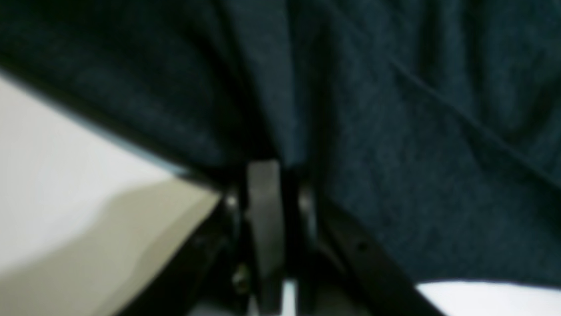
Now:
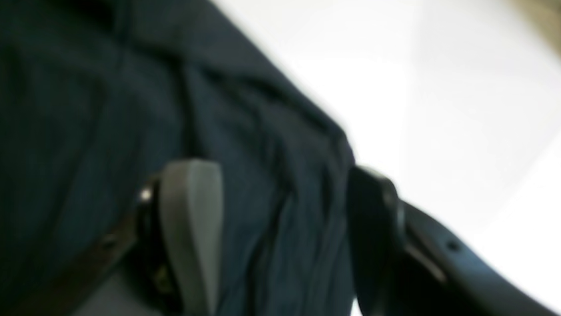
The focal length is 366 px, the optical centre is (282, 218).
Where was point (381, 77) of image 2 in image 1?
out of view
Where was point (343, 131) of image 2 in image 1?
out of view
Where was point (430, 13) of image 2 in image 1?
out of view
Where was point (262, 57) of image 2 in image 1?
out of view
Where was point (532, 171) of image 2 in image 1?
out of view
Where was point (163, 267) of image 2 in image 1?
on the gripper
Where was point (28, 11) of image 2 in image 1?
out of view
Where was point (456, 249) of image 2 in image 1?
on the gripper
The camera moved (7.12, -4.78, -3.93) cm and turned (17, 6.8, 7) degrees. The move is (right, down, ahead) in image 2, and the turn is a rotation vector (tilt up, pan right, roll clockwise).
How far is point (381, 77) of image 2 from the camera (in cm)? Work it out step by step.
In image 1: out of view, so can't triangulate
Estimated depth ≈ 27.3 cm
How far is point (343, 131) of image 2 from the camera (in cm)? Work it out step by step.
In image 1: out of view, so can't triangulate
Estimated depth ≈ 24.1 cm
